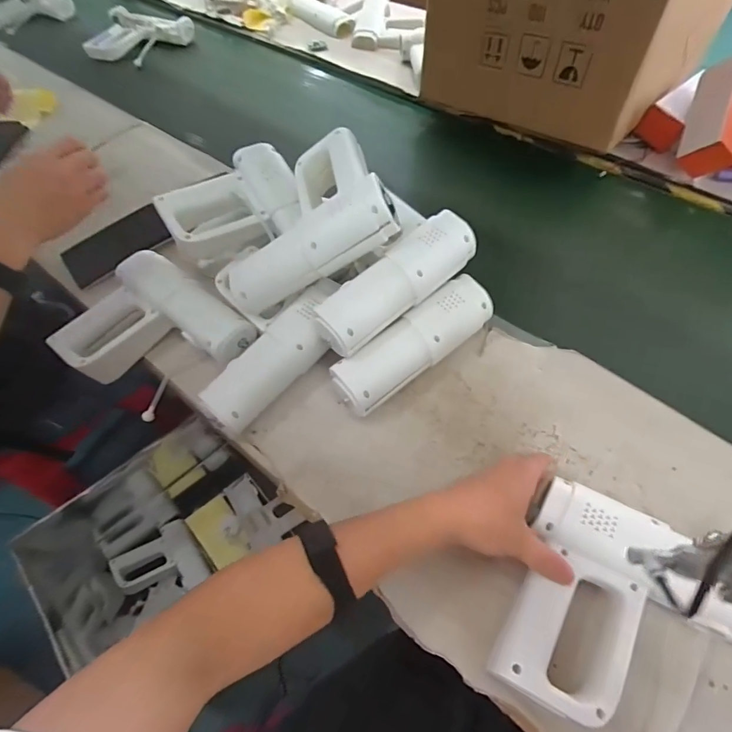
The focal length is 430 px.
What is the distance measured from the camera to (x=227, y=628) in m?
0.322

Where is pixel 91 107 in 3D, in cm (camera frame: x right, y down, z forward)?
(-58.6, -55.2, 92.0)

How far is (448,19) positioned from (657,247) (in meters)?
0.540

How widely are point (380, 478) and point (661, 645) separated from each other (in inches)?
11.38

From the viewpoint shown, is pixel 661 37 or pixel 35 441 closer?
pixel 661 37

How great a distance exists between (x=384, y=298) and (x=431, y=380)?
12.2cm

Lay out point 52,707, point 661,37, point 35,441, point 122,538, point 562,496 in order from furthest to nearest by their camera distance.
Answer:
point 122,538 > point 35,441 > point 661,37 > point 562,496 > point 52,707

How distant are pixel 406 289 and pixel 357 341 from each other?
0.268 ft

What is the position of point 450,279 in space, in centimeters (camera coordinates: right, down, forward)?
(10.4, -10.6, 52.9)

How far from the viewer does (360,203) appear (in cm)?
45.5

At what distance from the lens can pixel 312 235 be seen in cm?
48.6

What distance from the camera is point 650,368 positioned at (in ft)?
2.643

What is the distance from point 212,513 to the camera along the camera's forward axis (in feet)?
3.391

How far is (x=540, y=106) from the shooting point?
70.5 cm

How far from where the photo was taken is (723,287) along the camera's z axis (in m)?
0.753

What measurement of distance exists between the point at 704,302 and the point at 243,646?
2.907ft

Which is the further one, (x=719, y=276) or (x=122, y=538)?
(x=122, y=538)

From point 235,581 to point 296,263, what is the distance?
1.204 ft

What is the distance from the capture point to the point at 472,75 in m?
0.742

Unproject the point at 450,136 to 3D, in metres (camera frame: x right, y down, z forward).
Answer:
(0.180, -0.490, 0.919)

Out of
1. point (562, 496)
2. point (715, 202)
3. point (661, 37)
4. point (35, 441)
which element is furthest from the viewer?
point (35, 441)

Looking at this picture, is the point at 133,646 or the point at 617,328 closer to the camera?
the point at 133,646

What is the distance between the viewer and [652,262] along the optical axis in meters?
0.793
